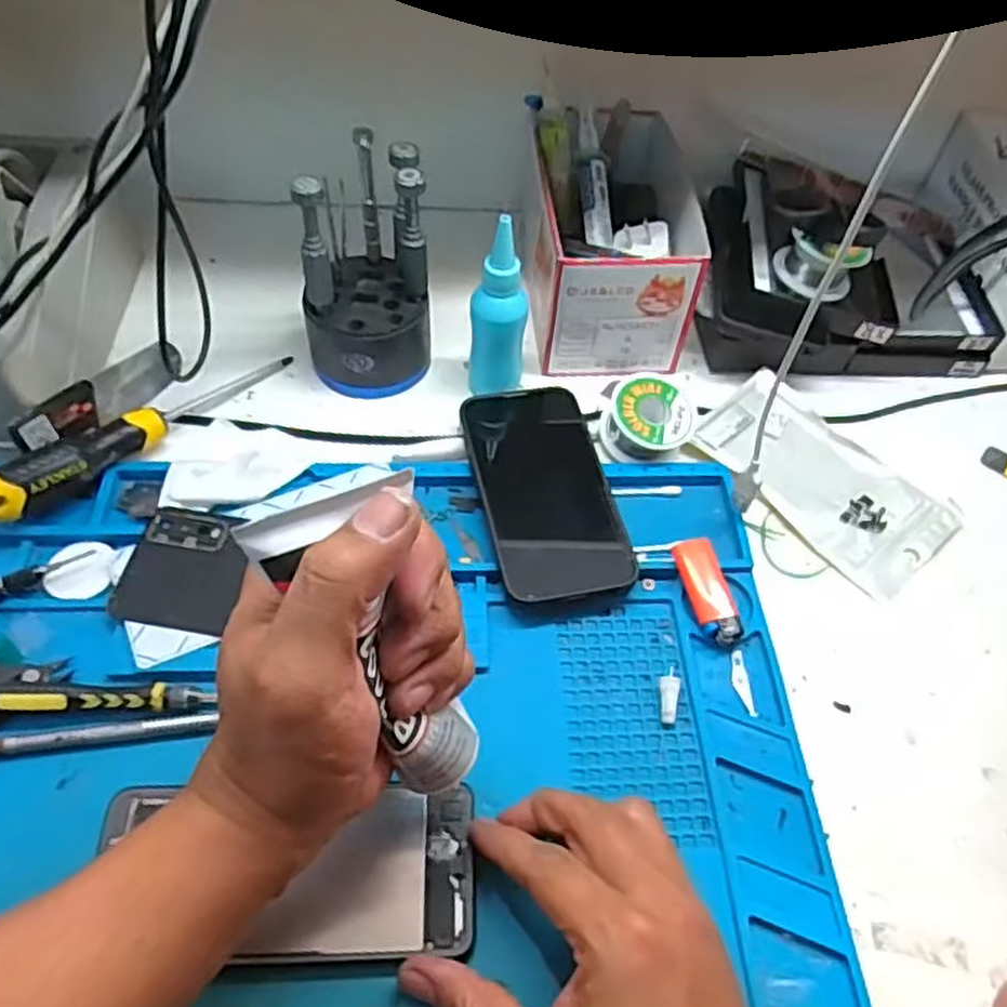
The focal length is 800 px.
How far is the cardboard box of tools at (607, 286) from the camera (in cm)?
54.2
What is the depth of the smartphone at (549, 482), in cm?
45.7
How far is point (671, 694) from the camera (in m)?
0.387
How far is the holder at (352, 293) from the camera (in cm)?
48.3
